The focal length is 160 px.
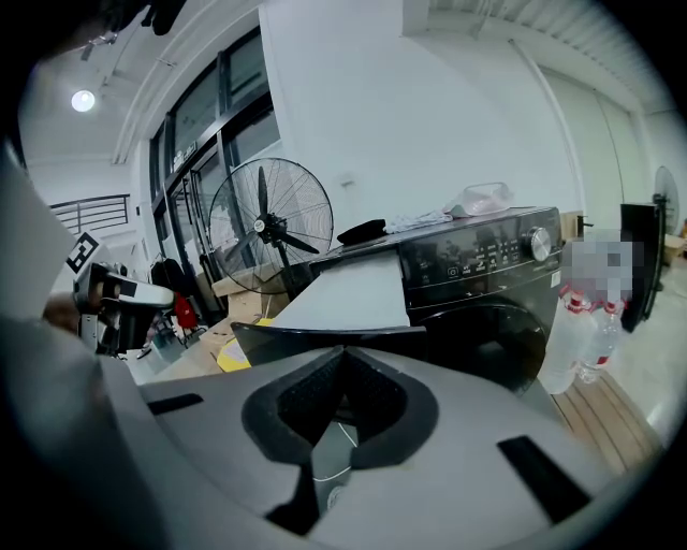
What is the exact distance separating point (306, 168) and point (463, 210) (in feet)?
3.526

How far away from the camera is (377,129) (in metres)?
0.841

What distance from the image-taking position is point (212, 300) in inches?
86.88

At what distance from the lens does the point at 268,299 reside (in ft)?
4.114

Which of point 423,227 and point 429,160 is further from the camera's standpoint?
point 429,160

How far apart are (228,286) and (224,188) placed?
130.0 centimetres

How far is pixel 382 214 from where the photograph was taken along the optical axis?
1005 millimetres

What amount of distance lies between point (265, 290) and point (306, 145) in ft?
3.831

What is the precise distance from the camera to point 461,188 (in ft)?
2.679

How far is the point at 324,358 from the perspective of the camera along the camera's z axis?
9.1 centimetres

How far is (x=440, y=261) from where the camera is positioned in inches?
10.65

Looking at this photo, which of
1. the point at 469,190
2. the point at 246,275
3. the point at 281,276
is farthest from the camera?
the point at 281,276

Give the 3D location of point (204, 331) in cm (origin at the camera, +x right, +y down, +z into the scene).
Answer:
(-250.1, 106.5, 224.9)

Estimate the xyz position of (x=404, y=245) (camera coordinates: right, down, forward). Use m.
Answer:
(0.110, -0.049, 0.287)

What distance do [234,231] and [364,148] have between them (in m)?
1.728

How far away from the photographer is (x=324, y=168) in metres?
1.011

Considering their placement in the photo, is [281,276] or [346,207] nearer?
[346,207]

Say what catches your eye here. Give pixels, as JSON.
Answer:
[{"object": "drawer", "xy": [349, 293]}]
